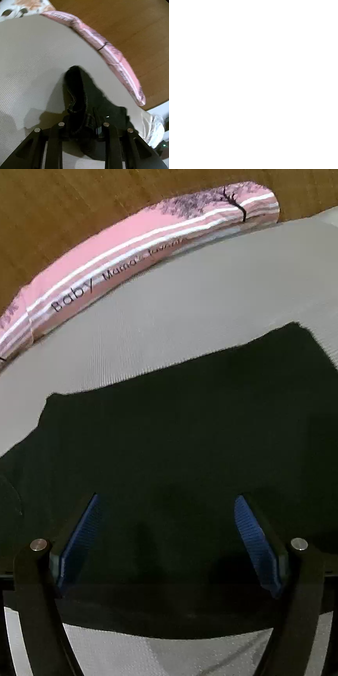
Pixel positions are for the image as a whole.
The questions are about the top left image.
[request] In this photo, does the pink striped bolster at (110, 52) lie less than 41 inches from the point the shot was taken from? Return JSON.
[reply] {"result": true}
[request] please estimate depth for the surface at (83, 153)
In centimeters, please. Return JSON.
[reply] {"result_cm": 13.3}
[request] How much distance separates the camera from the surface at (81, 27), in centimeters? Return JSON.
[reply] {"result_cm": 37.0}
